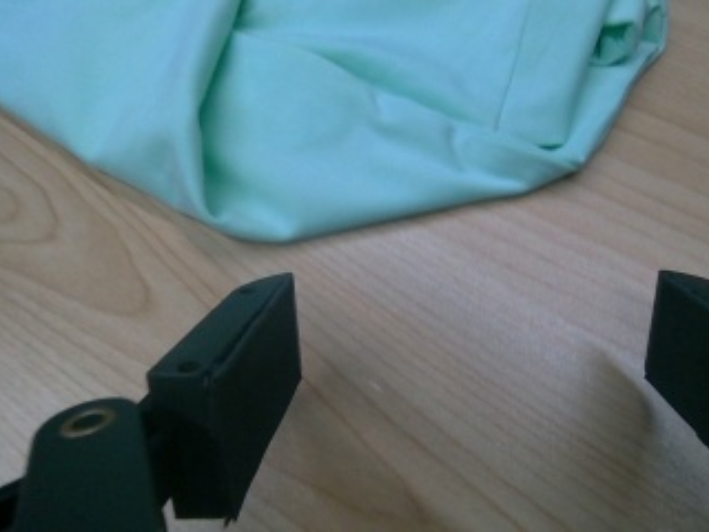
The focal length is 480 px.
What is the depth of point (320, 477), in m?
0.098
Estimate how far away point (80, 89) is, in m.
0.143
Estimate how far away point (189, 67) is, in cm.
12.8
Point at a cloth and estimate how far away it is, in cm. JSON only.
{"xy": [324, 109], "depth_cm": 13.2}
